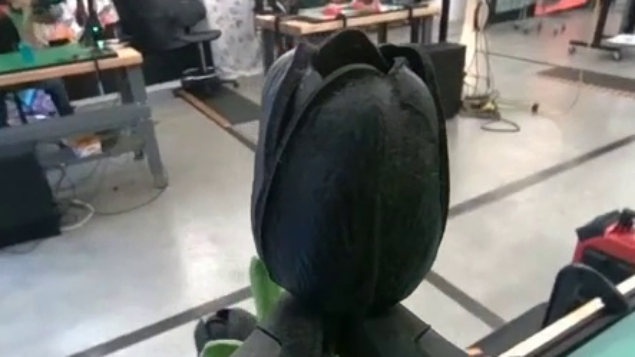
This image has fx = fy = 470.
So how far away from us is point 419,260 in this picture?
Depth: 8.3 cm.
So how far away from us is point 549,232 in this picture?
Depth: 238.7 cm.
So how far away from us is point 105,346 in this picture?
Depth: 176.2 cm.
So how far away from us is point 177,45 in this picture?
Depth: 438.9 cm.
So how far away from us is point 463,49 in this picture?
Depth: 367.6 cm.
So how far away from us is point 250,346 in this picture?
Depth: 6.6 cm.
